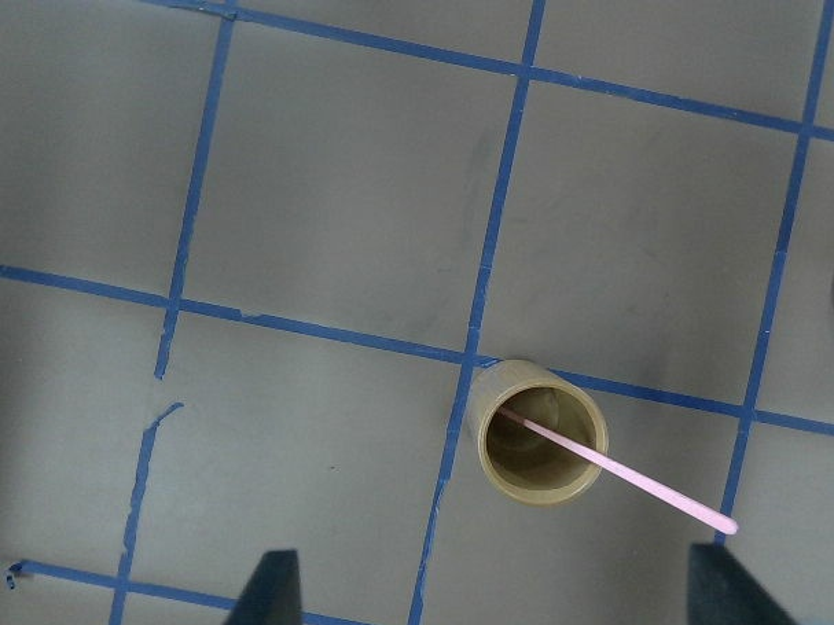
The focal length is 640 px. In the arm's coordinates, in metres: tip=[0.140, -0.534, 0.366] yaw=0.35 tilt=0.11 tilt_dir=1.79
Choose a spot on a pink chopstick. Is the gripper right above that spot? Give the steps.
Pink chopstick: pixel (673, 497)
Spot straight below the gripper: (453, 406)
Offset right in the picture ≈ 0.117 m
Offset up in the picture ≈ -0.033 m
Picture right, in the arm's axes = (cos(yaw), sin(yaw)) = (cos(0.35), sin(0.35)) = (0.939, 0.343)
Picture up, in the arm's axes = (-sin(yaw), cos(yaw)) = (-0.343, 0.939)
Move = offset right × picture right + offset up × picture up = 0.117 × (0.939, 0.343) + (-0.033) × (-0.343, 0.939) = (0.121, 0.009) m
New position = tip + move = (0.140, -0.534) + (0.121, 0.009) = (0.261, -0.525) m
Length of the move = √(0.121² + 0.009²) = 0.121 m
Lined up (within 0.02 m)? 0.121 ≥ 0.02, so no
